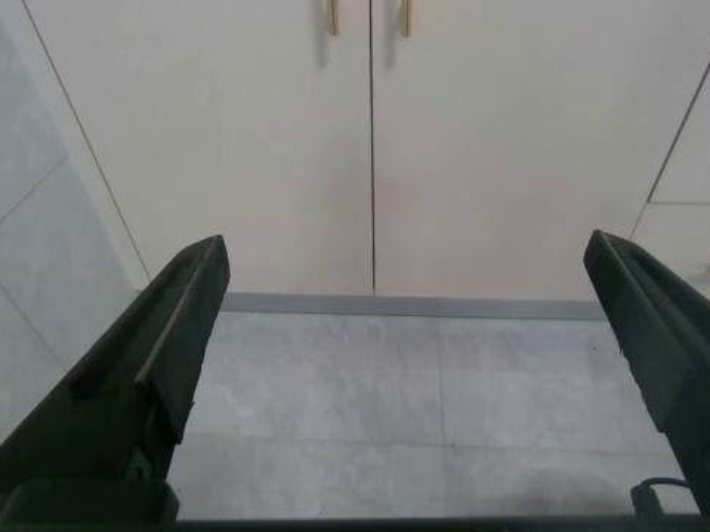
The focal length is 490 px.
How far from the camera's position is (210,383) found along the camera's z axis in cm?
92.5

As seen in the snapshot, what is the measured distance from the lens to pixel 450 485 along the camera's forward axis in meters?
0.76

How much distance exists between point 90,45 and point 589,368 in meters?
0.97

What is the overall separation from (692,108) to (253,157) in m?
0.61

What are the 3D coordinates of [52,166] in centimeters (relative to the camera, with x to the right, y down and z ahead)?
(-43.2, -14.3, 70.0)

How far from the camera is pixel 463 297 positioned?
0.92 m

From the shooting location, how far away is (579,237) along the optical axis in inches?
31.05

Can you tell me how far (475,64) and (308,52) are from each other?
21.3cm

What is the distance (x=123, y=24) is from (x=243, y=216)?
311 mm

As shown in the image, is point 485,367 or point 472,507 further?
point 485,367

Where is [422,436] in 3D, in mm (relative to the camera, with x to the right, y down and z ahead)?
(116, 295, 826)

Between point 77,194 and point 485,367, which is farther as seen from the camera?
point 485,367

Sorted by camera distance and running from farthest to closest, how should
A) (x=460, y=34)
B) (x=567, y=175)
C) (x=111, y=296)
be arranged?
1. (x=111, y=296)
2. (x=567, y=175)
3. (x=460, y=34)

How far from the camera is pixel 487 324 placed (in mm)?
1011

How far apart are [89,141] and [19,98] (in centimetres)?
10.0

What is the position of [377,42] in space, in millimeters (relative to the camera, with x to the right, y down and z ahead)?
(28, -279, 600)

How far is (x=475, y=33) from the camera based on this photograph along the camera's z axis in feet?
1.92

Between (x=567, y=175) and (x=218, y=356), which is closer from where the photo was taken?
(x=567, y=175)

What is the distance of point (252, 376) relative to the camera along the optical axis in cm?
93.8

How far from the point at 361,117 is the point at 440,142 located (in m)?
0.12

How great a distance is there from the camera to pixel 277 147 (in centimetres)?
71.0

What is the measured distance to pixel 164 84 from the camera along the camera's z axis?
2.146 ft

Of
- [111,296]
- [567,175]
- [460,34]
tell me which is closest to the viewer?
[460,34]
